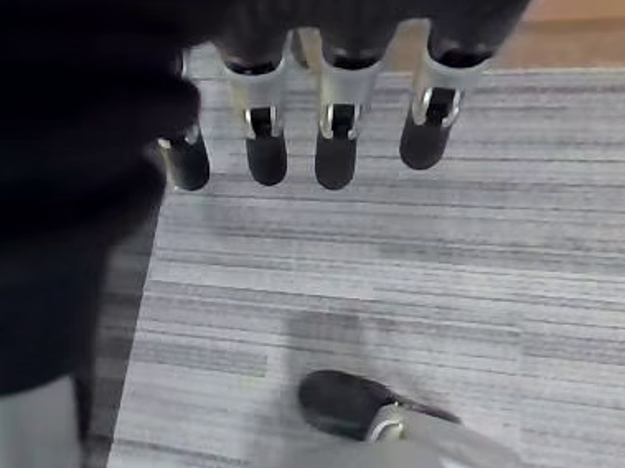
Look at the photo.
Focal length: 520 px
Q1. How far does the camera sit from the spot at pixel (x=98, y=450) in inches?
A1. Maybe 24.0 inches.

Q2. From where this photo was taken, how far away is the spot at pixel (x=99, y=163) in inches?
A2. 2.0 inches.

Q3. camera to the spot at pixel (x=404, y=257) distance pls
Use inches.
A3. Close to 24.6 inches.

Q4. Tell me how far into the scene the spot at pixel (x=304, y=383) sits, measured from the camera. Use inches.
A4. I'd estimate 23.2 inches.

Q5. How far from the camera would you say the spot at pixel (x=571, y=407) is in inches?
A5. Somewhere near 21.5 inches.

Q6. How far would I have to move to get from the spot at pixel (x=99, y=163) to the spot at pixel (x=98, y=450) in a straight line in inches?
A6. The distance is about 26.5 inches.

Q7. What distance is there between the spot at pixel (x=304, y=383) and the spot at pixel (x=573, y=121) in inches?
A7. Somewhere around 17.0 inches.

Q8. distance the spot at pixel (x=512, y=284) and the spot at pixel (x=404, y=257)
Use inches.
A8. Around 4.6 inches, point to point.

